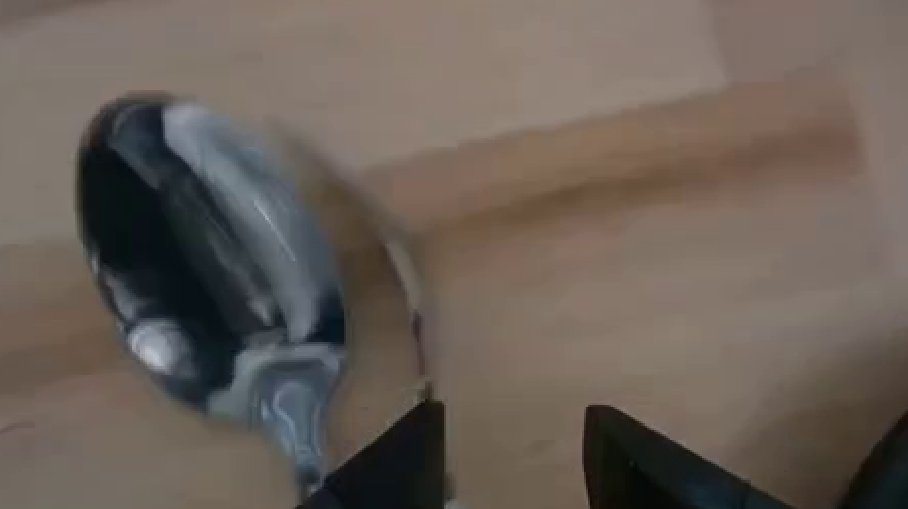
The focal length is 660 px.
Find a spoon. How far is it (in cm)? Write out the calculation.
Location: (214, 308)
Opposite edges: (122, 337), (326, 239)
Size in pixels = √((326 − 122)² + (337 − 239)²) = 226 px
True size ≈ 4.2 cm
Depth = focal length × true size / size in pixels = 660 × 4.2 / 226 = 12.3 cm
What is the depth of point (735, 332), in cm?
13.8
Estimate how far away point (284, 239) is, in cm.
11.4
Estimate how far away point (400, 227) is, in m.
0.13
